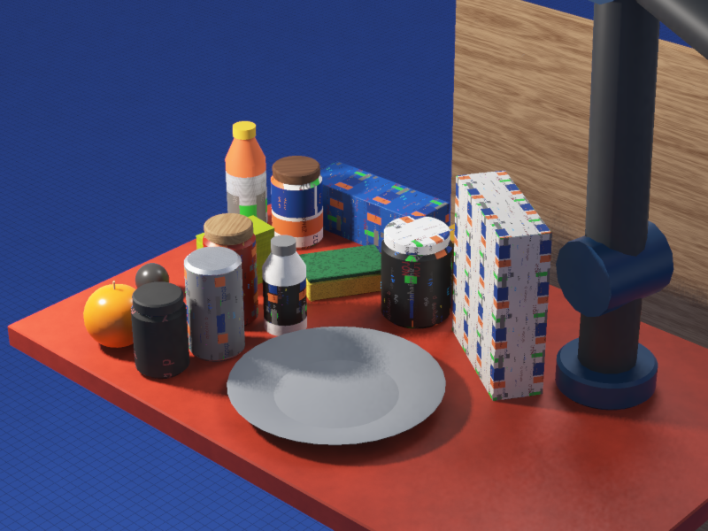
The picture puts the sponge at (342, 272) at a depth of 6.7 feet.
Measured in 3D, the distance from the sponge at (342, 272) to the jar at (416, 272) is 0.4 feet.
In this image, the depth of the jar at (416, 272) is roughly 6.3 feet.
